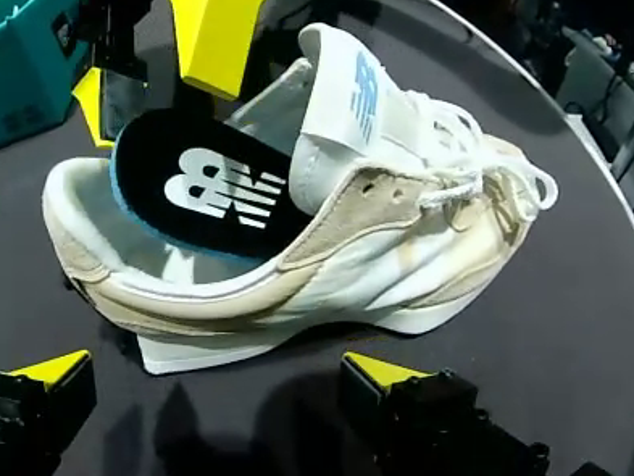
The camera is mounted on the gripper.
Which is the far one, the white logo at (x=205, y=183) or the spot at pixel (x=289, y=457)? The spot at pixel (x=289, y=457).
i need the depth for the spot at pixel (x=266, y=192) 128 millimeters.
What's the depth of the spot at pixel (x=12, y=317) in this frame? 169 millimeters.
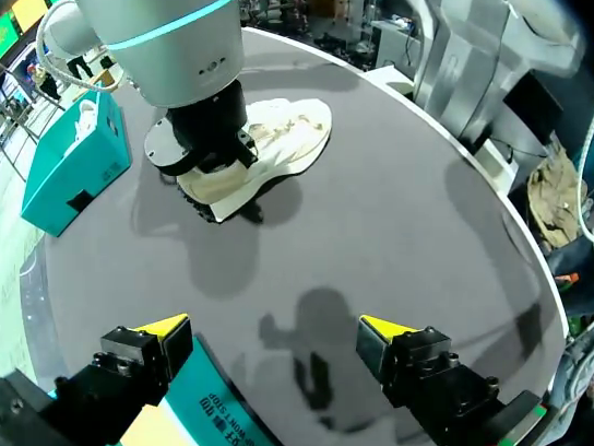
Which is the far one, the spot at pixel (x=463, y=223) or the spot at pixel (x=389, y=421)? The spot at pixel (x=463, y=223).
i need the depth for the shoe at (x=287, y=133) 328 millimeters.
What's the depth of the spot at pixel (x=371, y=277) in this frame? 307 millimeters.
